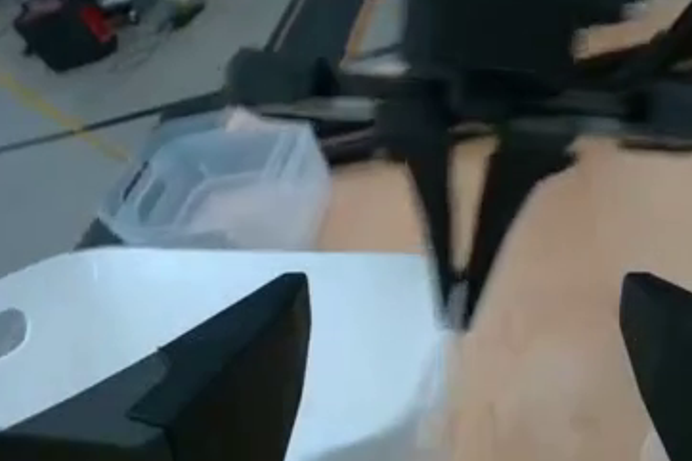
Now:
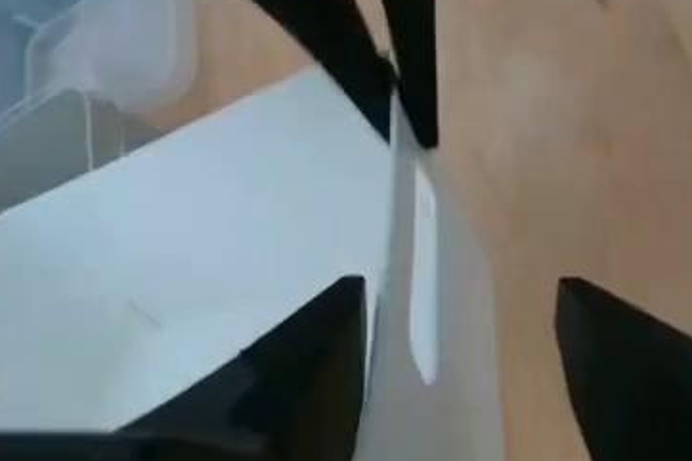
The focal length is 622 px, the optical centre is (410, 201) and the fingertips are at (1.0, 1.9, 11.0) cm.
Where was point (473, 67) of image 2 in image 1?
[511, 338]
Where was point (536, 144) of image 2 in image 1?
[538, 408]
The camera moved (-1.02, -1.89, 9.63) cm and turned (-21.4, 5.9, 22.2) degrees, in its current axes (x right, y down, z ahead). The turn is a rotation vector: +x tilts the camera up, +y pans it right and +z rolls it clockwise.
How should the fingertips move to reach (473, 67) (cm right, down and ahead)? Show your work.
Match in image 1: (511, 338)
Lens distortion: small
Corrected for the turn = (511, 338) rotated by (21.4, -5.9, -22.2) degrees = (446, 73)
Disparity in x = 446 - 473 = -27 px
Pixels from centre = 446 - 410 = 36 px
Depth = (focal length * move right - pixels from centre * move ahead) / disparity = (622 * (-1.02) - 36 * 9.63) / (-27) = (-634.44 - 346.68) / (-27) = -981.12 / (-27) = 36.3 cm
Right of the camera = (x - centre x) * depth / focal length = (473 - 410) * 36.3 / 622 = 3.7 cm
Down from the camera = (y - centre y) * depth / focal length = (67 - 201) * 36.3 / 622 = -7.8 cm
Offset = (right, down, depth) - fingertips = (3.7, -7.8, 36.3) - (1.0, 1.9, 11.0) = (2.7, -9.7, 25.3) cm
Between the fingers? no
